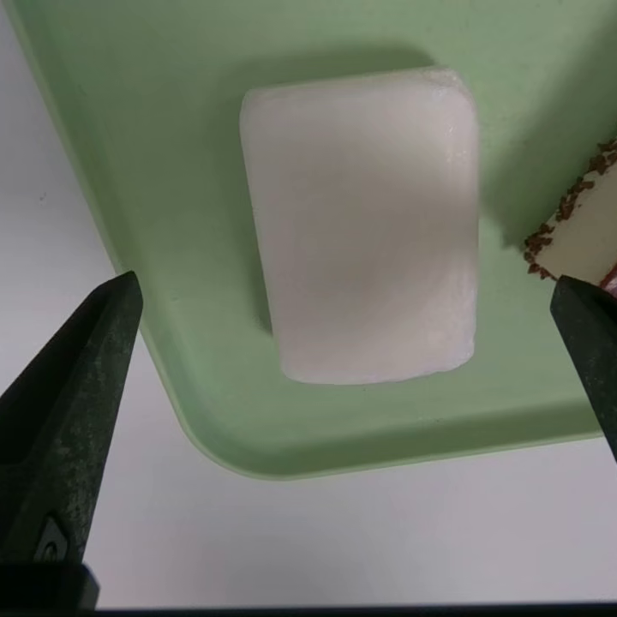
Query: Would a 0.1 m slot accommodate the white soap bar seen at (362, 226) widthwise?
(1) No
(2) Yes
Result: 2
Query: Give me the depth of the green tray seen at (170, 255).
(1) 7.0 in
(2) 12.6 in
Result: 1
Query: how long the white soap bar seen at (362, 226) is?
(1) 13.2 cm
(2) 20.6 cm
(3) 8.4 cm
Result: 3
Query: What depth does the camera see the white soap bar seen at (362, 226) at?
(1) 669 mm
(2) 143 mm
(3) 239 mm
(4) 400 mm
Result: 2
